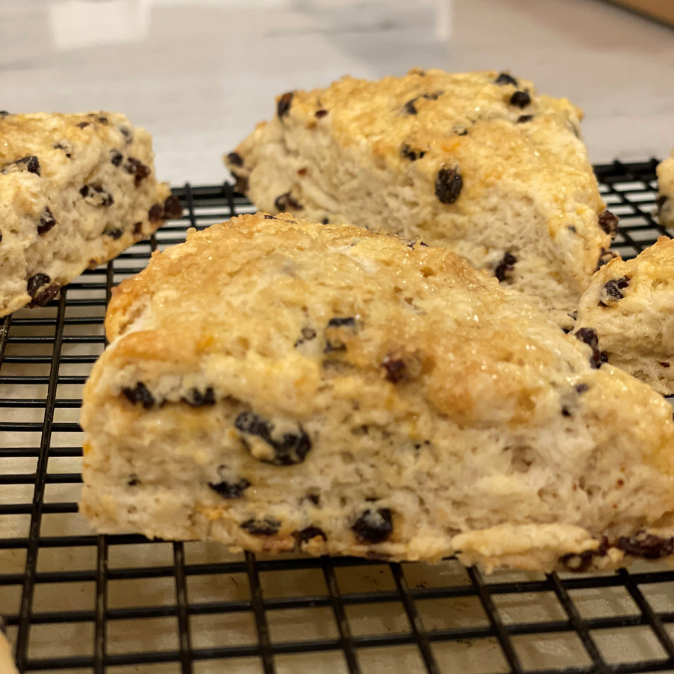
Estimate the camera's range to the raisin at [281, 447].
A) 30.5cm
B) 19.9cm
B
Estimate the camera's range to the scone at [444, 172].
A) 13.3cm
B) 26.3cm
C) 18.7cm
B
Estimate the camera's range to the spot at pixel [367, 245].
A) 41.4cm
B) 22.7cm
B
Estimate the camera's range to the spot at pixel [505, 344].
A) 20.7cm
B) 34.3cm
A
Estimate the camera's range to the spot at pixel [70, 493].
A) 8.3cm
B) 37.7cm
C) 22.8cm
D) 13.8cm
C
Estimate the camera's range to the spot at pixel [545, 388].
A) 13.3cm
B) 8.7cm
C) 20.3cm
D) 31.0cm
C
